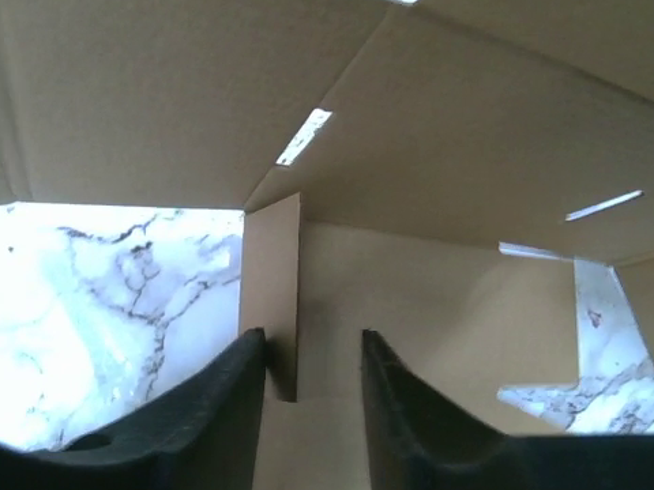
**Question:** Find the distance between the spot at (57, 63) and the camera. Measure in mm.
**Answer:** 103 mm.

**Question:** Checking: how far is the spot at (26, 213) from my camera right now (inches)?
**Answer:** 6.7 in.

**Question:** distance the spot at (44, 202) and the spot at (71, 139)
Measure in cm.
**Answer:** 5.1 cm.

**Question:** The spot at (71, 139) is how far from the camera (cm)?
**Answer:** 13.3 cm.

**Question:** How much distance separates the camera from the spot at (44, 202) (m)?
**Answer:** 0.174 m.

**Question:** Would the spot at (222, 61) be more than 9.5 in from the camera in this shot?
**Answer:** No.

